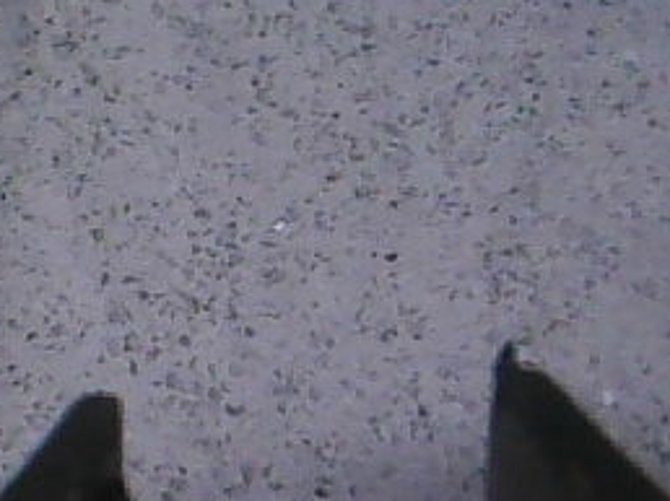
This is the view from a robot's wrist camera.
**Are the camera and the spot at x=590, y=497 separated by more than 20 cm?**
no

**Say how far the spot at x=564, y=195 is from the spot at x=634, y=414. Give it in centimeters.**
5.2

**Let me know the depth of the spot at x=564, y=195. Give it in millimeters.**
299

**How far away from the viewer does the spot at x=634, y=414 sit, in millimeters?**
277

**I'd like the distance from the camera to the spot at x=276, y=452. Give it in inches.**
10.7

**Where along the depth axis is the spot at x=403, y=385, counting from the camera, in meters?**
0.279

